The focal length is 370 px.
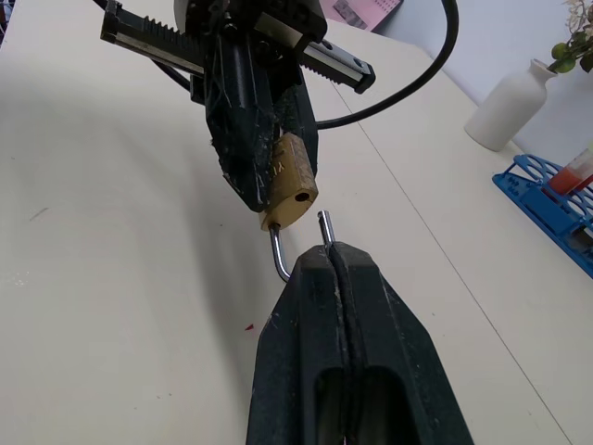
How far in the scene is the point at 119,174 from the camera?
0.895 ft

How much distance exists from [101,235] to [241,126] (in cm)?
16.6

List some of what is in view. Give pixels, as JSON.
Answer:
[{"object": "thin silver shackle", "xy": [277, 255]}]

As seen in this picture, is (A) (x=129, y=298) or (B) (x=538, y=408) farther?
(B) (x=538, y=408)

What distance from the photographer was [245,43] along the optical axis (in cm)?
13.6

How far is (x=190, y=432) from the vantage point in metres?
0.184

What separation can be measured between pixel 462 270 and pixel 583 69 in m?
0.551

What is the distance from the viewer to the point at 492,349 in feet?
1.061

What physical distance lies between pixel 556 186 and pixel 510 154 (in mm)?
188

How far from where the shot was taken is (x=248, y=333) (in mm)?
231

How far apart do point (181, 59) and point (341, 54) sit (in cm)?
7.1

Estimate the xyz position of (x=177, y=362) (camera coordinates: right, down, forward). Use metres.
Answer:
(-0.065, 0.080, 0.202)

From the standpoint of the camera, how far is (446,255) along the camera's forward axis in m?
0.389

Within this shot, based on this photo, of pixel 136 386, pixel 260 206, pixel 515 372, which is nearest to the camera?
pixel 260 206

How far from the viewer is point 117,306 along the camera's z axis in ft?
0.685

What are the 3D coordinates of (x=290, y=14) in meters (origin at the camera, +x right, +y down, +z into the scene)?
(-0.001, -0.079, 0.136)

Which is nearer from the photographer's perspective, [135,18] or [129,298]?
[135,18]

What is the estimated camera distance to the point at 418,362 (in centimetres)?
6.1
